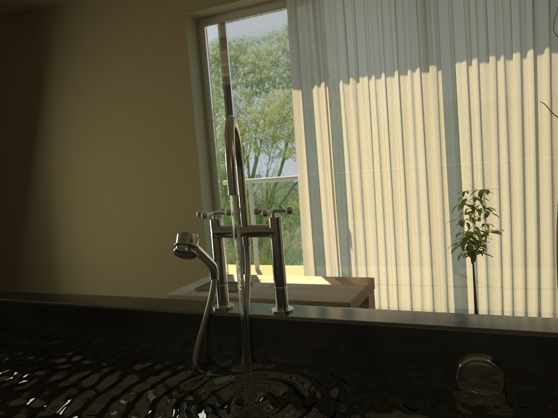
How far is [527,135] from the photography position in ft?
9.11

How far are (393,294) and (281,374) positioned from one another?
2291mm

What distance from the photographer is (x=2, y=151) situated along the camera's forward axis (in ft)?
15.4

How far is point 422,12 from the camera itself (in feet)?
9.69

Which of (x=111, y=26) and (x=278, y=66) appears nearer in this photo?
(x=278, y=66)

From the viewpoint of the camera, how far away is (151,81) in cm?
389

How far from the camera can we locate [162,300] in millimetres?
1340

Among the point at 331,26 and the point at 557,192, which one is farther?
the point at 331,26

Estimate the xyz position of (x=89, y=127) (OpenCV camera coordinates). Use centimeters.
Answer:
(-165, -65, 421)

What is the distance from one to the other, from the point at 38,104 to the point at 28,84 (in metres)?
0.23

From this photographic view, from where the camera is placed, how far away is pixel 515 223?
112 inches

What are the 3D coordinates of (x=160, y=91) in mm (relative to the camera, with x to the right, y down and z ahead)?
(-947, -884, 3862)

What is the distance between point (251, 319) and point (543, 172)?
7.57 ft

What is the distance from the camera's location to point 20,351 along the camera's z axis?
1.34 meters

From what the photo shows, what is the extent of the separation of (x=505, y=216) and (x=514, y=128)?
1.71ft

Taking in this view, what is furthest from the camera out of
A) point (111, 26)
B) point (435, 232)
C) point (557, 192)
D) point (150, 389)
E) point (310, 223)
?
point (111, 26)

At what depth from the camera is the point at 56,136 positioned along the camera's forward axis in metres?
4.38

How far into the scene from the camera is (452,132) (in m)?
2.96

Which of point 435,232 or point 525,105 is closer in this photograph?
point 525,105

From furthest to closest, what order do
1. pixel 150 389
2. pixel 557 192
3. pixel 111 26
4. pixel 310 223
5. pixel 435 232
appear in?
pixel 111 26, pixel 310 223, pixel 435 232, pixel 557 192, pixel 150 389

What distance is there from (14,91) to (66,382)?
4.23 m

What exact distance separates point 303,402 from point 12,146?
15.1 feet

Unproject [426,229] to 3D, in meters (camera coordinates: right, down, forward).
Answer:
(0.94, 0.18, 3.08)
